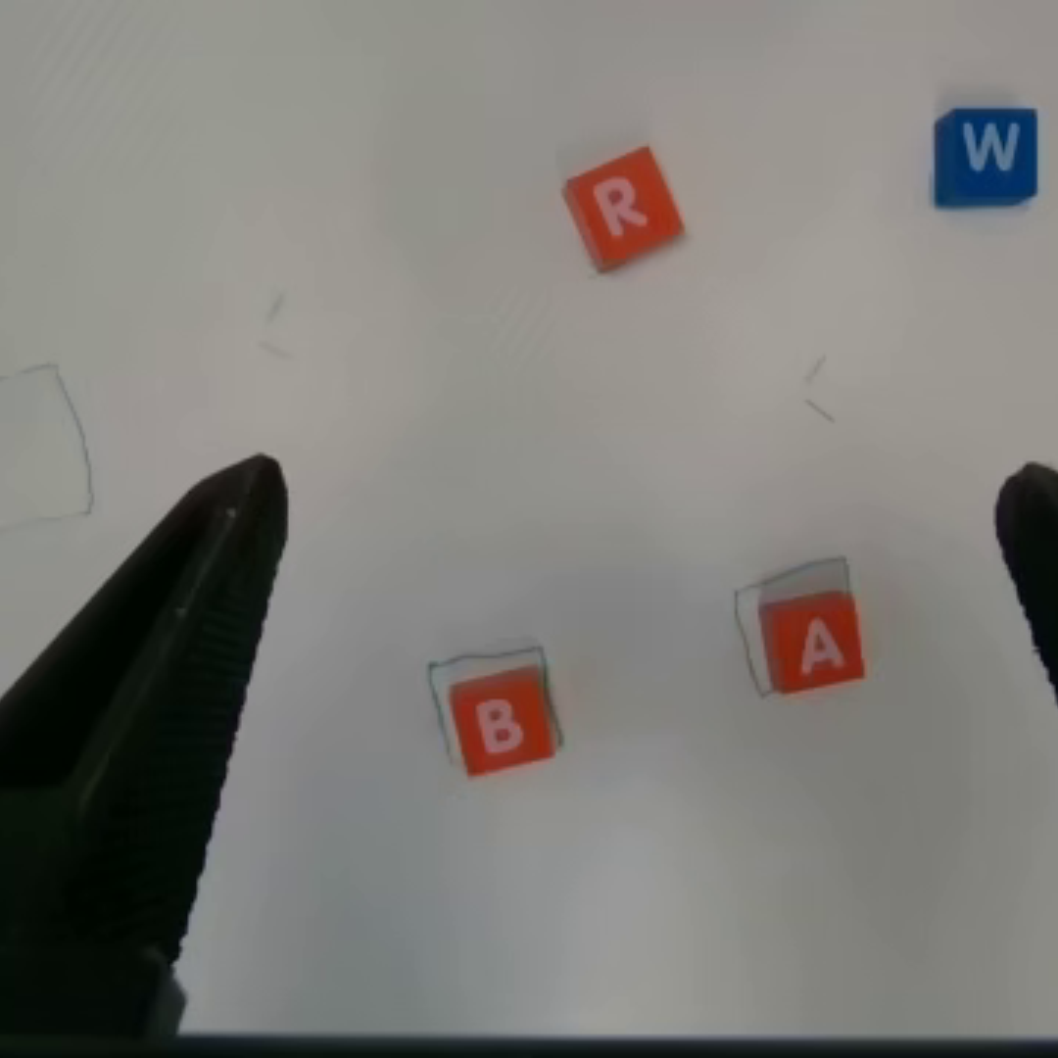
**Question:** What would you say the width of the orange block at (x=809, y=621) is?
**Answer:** 1.2in

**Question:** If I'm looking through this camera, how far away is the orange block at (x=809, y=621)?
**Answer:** 12.7in

